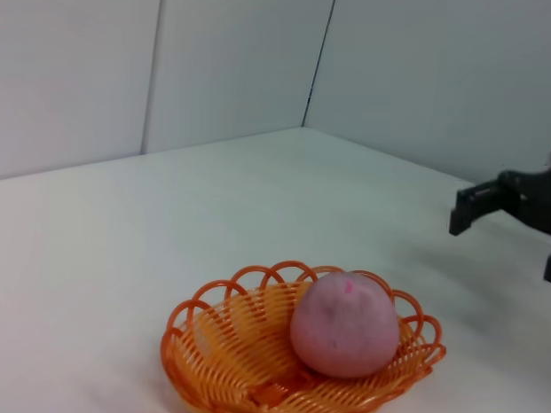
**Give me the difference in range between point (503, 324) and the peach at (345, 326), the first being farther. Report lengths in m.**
Around 0.133 m.

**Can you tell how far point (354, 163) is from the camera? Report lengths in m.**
Around 0.767 m.

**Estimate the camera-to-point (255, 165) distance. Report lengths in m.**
Around 0.664 m.

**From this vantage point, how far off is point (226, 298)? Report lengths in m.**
Around 0.319 m.

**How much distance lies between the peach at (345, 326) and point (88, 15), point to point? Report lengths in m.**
Around 0.359 m.

